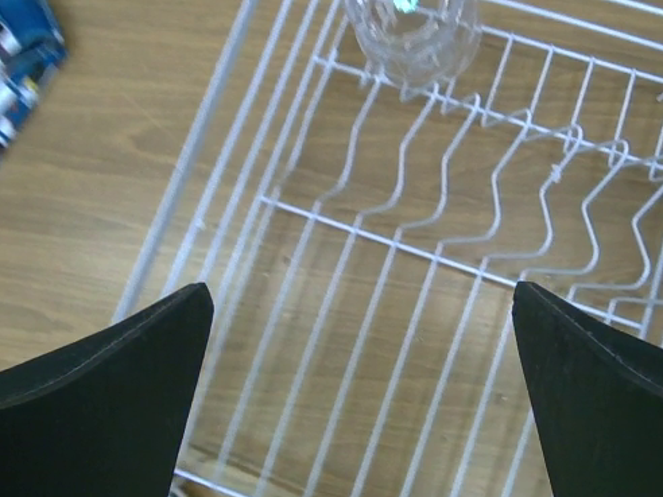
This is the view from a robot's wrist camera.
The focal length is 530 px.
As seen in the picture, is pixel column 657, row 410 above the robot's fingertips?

no

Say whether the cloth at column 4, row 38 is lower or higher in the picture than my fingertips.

higher

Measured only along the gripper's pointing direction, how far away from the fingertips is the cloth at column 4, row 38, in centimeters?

approximately 28.9 cm

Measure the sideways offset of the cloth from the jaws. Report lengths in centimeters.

left 28.0 cm

